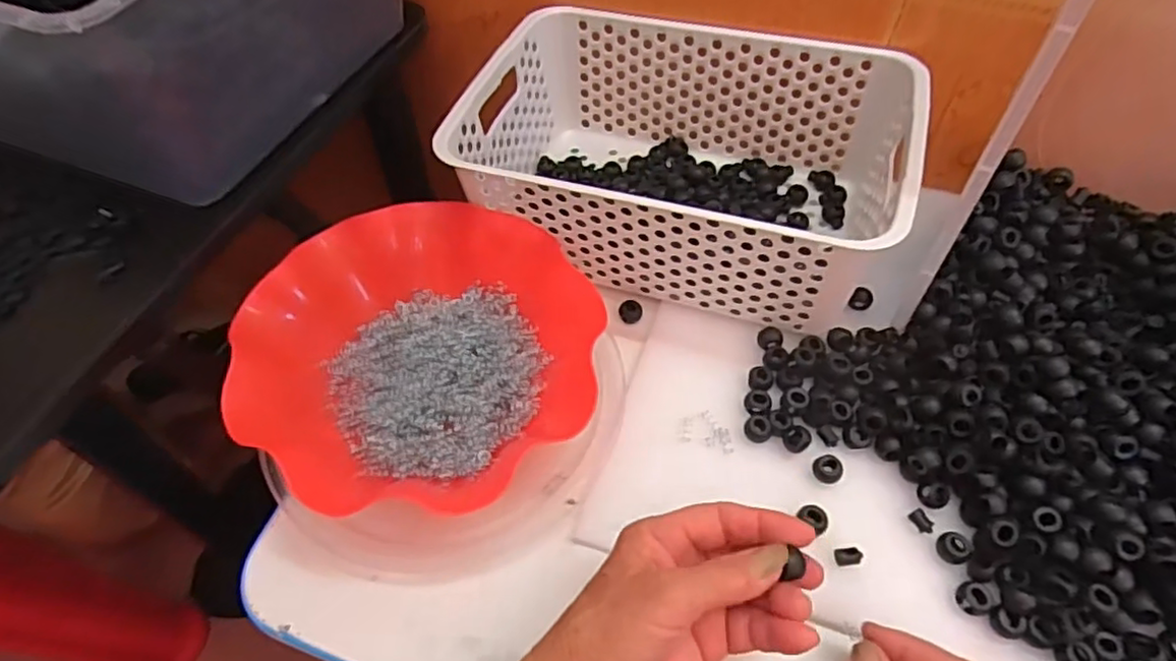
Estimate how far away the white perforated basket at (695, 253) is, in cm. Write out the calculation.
Opposite edges: (435, 135), (920, 200)
Real size: about 37.4 cm
Size in the image = sqrt((920 - 435)^2 + (200 - 135)^2) = 489 px
Focal length: about 670 px
Distance = focal length * real size / size in the image = 670 * 37.4 / 489 = 51.2 cm
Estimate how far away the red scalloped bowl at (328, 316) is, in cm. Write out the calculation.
Opposite edges: (221, 389), (600, 389)
Real size: about 24.8 cm
Size in the image = 600 - 221 = 379 px
Distance = focal length * real size / size in the image = 670 * 24.8 / 379 = 43.8 cm
